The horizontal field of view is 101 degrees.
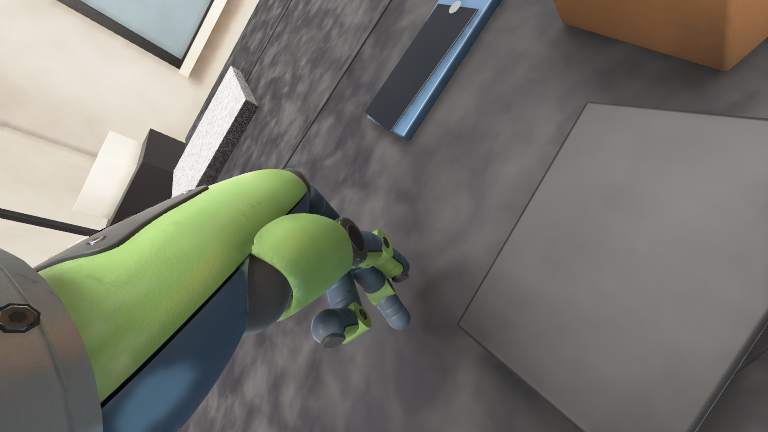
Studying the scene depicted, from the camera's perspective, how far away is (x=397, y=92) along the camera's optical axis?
29.4 centimetres

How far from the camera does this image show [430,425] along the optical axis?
0.185 meters

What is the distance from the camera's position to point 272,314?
78mm

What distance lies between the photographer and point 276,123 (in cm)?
52.6

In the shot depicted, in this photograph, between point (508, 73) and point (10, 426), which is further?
point (508, 73)

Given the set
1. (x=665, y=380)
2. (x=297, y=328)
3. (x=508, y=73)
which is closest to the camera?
(x=665, y=380)

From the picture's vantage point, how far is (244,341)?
1.201 feet

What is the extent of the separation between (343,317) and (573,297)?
92 mm

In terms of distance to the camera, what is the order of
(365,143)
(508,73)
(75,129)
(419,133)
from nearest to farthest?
(508,73) < (419,133) < (365,143) < (75,129)

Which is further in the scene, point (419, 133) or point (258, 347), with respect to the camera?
point (258, 347)

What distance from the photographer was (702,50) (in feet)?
0.467

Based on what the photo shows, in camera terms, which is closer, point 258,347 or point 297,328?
point 297,328

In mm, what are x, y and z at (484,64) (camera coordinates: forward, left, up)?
(247, -79, 119)

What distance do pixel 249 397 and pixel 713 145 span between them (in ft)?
1.279

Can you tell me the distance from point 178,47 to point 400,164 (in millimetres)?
2592

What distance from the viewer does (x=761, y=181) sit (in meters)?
0.097

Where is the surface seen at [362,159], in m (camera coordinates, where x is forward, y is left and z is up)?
(0.320, 0.022, 0.057)

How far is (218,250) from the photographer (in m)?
0.068

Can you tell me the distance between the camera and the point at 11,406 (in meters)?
0.033

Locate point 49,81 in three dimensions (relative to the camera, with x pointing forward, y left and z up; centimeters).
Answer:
(203.9, 215.5, 86.7)

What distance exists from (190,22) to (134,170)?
132.4 cm

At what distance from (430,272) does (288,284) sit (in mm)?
150

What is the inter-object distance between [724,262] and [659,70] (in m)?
0.116
